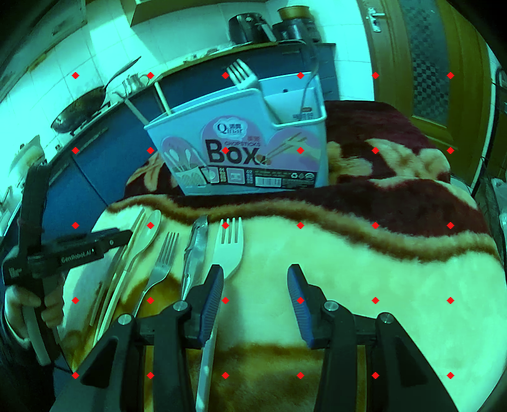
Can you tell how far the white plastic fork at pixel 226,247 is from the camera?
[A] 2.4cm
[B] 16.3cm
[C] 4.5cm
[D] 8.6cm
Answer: B
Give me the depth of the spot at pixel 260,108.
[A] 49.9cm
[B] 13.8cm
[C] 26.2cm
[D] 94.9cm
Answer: B
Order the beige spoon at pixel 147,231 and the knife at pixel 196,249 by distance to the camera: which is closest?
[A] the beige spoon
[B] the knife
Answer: B
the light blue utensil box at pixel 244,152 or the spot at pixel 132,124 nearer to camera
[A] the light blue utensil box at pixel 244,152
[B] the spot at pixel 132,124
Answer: A
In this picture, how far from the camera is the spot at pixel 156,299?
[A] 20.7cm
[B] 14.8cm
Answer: B
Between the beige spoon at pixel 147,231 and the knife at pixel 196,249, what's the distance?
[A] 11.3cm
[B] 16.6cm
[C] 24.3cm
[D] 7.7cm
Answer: D
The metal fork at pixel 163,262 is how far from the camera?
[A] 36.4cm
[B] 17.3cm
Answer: B
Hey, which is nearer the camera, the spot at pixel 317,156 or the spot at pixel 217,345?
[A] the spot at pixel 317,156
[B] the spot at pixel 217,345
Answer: B
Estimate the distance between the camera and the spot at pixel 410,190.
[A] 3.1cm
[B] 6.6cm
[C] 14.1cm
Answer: C
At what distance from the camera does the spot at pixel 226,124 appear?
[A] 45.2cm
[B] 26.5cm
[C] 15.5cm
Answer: C
